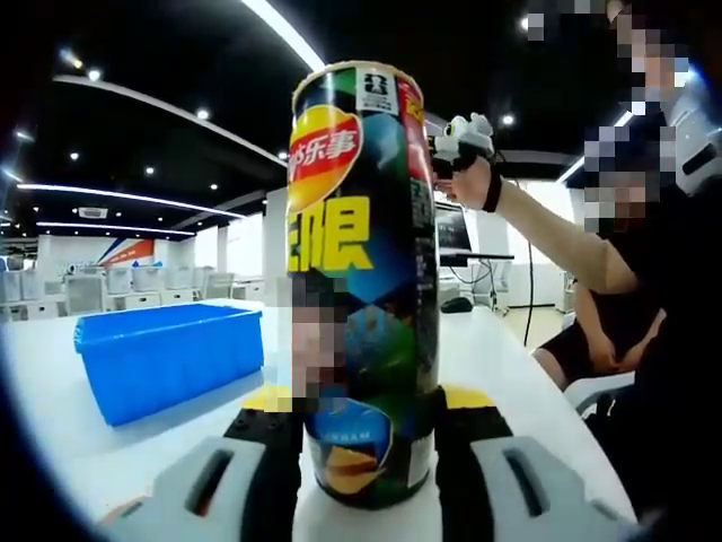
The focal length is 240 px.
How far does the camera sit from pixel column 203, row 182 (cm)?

Close to 356.9 cm.

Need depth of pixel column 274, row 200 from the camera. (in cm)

Its depth is about 448.2 cm.

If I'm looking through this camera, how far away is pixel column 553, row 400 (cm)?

Maybe 14.0 cm.

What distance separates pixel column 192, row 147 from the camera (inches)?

Pixel column 192, row 147 sits about 96.4 in away.

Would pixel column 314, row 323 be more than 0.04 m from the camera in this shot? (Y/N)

Y

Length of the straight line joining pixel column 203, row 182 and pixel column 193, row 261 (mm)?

That's roughly 2565 mm.

